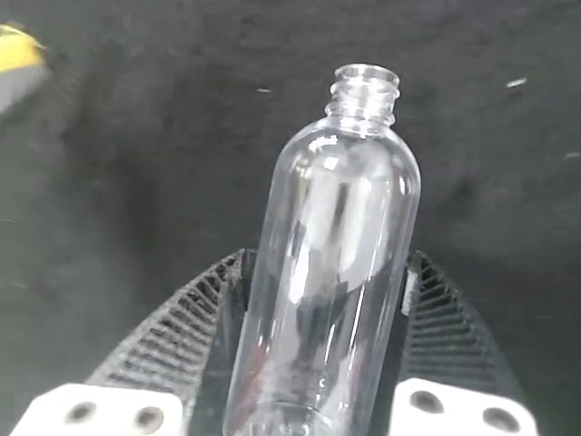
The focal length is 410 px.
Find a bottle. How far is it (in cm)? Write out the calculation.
Location: (341, 209)
Edges: (260, 242), (402, 271)
Size in the image = √((402 − 260)² + (271 − 242)²) = 145 px
True size ≈ 4.0 cm
Distance from the camera = focal length × true size / size in the image = 410 × 4.0 / 145 = 11.3 cm
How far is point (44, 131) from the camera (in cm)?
16.7
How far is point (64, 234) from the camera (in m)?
0.16
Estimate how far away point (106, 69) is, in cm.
15.9
